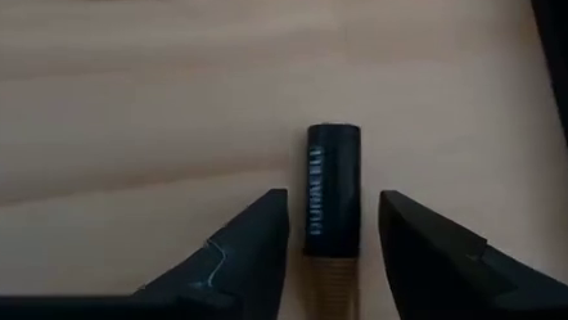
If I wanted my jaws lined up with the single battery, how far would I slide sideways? About 2 mm to the left, I think.
